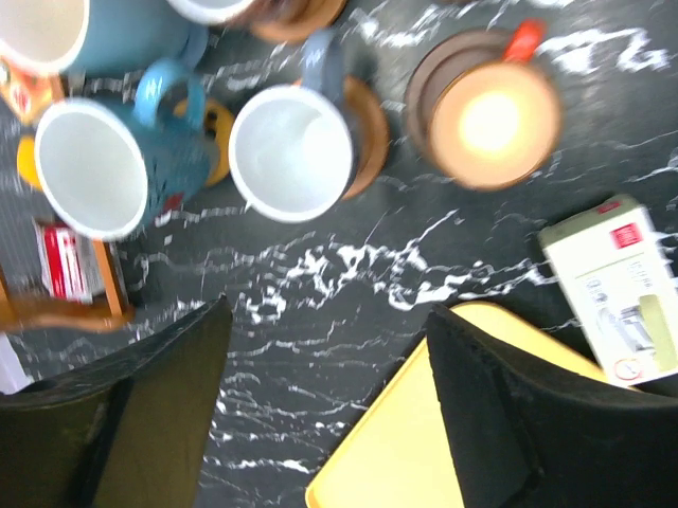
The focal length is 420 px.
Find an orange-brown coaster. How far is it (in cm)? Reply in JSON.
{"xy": [302, 25], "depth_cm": 27.6}
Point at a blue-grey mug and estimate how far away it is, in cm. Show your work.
Location: (117, 163)
Endpoints: (43, 189), (202, 123)
Apparent size = √((202 - 43)² + (189 - 123)²) = 172 px
True size ≈ 11.1 cm
Depth = focal length · true size / apparent size = 420 · 11.1 / 172 = 27.1 cm
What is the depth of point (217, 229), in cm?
36.1
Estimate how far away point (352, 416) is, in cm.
38.9
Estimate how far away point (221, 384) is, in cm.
42.4
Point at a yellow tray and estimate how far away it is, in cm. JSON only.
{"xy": [394, 463], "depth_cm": 39.0}
